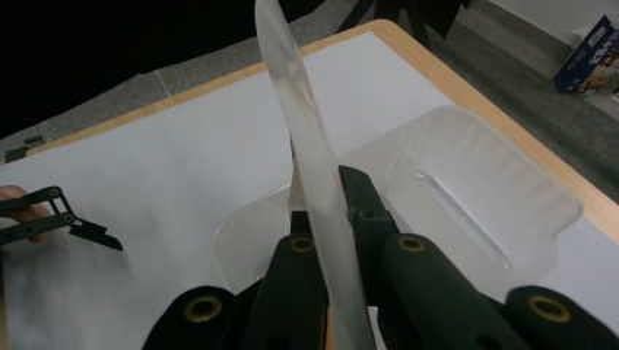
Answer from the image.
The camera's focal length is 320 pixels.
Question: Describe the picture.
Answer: A dark gripper holds a thin, whitish translucent piece over a clear plastic container on a white-topped table, with another gripper at the left.

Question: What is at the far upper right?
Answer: a blue printed box

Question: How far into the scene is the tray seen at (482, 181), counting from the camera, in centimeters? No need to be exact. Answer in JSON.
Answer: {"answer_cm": 28}

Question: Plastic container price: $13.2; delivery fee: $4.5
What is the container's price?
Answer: $13.2

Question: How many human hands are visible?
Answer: one

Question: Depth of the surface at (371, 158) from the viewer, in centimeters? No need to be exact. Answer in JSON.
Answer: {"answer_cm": 26}

